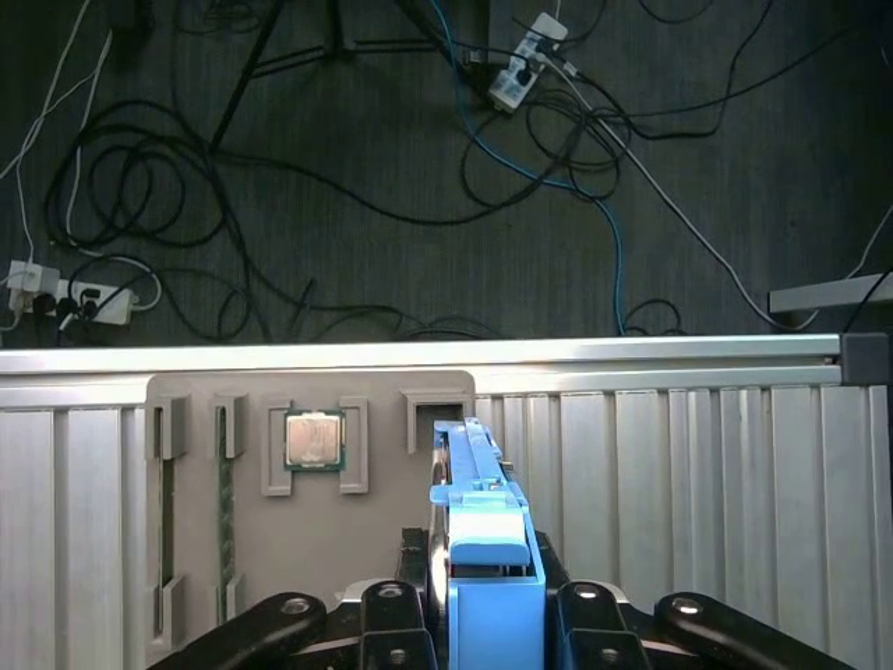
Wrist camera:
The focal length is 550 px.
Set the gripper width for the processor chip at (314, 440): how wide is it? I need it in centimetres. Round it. 4
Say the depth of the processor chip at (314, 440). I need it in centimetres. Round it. 34
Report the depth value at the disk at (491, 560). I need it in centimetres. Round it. 12
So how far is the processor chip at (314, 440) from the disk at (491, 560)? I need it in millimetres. 240
